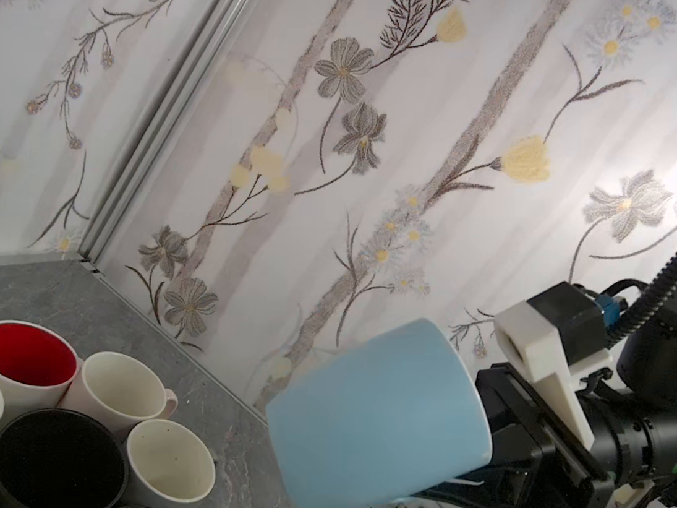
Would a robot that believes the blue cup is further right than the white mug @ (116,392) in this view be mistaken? no
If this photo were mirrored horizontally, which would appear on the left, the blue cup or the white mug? the blue cup
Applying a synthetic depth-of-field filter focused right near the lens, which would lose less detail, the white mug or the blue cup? the blue cup
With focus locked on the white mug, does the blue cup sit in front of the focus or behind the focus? in front of the focus
